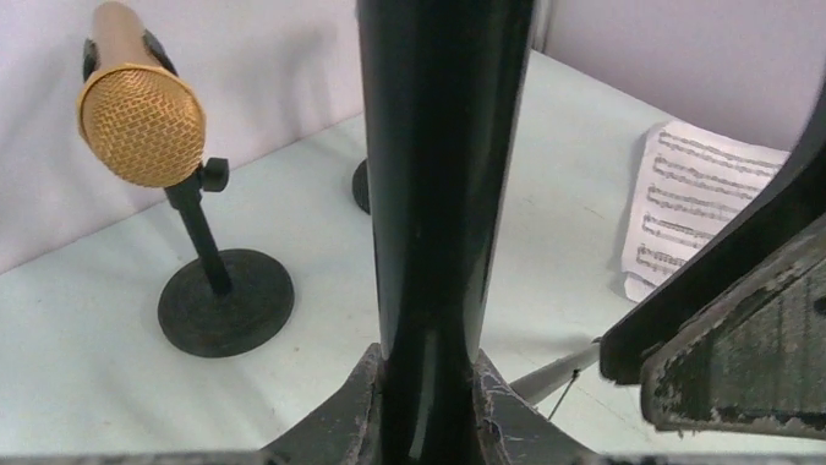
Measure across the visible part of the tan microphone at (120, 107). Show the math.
Actual size ≈ 4.6 cm
Endpoints: (82, 136), (173, 69)
Size in the image = √((173 - 82)² + (136 - 69)²) = 113 px
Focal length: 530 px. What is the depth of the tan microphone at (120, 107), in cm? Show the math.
Distance = focal length × actual size / size in the image = 530 × 4.6 / 113 = 21.6 cm
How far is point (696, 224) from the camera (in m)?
0.552
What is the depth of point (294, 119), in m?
0.607
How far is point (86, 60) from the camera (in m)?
0.262
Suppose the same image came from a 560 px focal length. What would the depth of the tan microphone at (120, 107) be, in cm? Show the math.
Distance = focal length × actual size / size in the image = 560 × 4.6 / 113 = 22.8 cm
